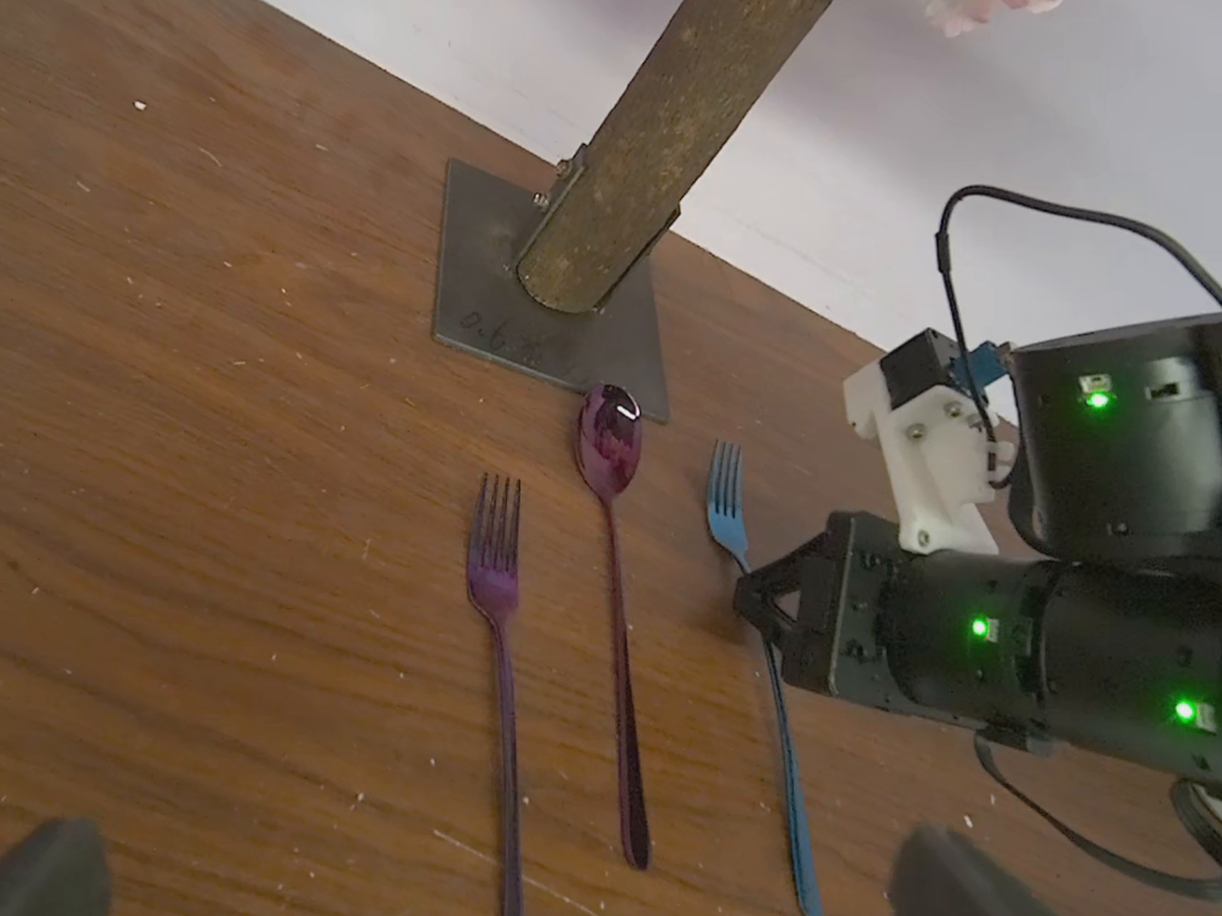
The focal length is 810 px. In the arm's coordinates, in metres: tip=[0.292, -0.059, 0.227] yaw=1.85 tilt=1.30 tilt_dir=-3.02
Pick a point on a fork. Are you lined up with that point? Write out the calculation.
Fork: pixel (727, 525)
Spot straight below the gripper: below the picture
Error right in the picture: about 0.250 m
Error up in the picture: about 0.242 m
Picture right, in the arm's axes = (cos(yaw), sin(yaw)) = (cos(1.85), sin(1.85)) = (-0.276, 0.961)
Picture up, in the arm's axes = (-sin(yaw), cos(yaw)) = (-0.961, -0.276)
Move = error right * picture right + error up * picture up = 0.250 * (-0.276, 0.961) + 0.242 * (-0.961, -0.276) = (-0.302, 0.173) m
New position = tip + move = (0.292, -0.059) + (-0.302, 0.173) = (-0.010, 0.114) m
Distance to move = sqrt((-0.302)^2 + 0.173^2) = 0.348 m
Lined up (within 0.02 m)? 0.348 >= 0.02, so no
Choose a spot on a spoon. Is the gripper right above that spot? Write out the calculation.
Spoon: pixel (606, 420)
Spot straight below the gripper: below the picture
Error right in the picture: about 0.159 m
Error up in the picture: about 0.265 m
Picture right, in the arm's axes = (cos(yaw), sin(yaw)) = (cos(1.85), sin(1.85)) = (-0.276, 0.961)
Picture up, in the arm's axes = (-sin(yaw), cos(yaw)) = (-0.961, -0.276)
Move = error right * picture right + error up * picture up = 0.159 * (-0.276, 0.961) + 0.265 * (-0.961, -0.276) = (-0.299, 0.080) m
New position = tip + move = (0.292, -0.059) + (-0.299, 0.080) = (-0.007, 0.021) m
Distance to move = sqrt((-0.299)^2 + 0.080^2) = 0.310 m
Lined up (within 0.02 m)? 0.310 >= 0.02, so no
